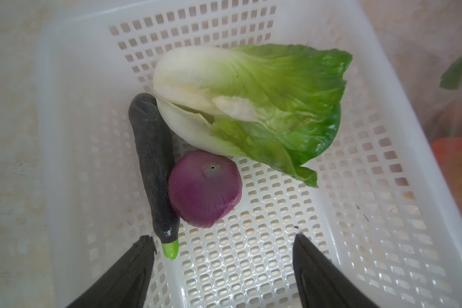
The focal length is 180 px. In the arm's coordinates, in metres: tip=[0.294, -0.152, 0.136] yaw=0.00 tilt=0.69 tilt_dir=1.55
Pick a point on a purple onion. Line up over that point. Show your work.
Purple onion: pixel (204, 189)
Spot straight below the gripper: (217, 223)
Offset right in the picture ≈ -0.012 m
Offset up in the picture ≈ 0.028 m
Picture right, in the arm's axes = (cos(yaw), sin(yaw)) = (cos(0.00), sin(0.00)) = (1.000, 0.000)
Picture up, in the arm's axes = (-sin(yaw), cos(yaw)) = (0.000, 1.000)
Move = offset right * picture right + offset up * picture up = -0.012 * (1.000, 0.000) + 0.028 * (0.000, 1.000) = (-0.012, 0.028) m
Target = tip + move = (0.294, -0.152) + (-0.012, 0.028) = (0.282, -0.124) m
Length of the move = sqrt((-0.012)^2 + 0.028^2) = 0.030 m
Already lined up (within 0.02 m)? 0.030 >= 0.02, so no
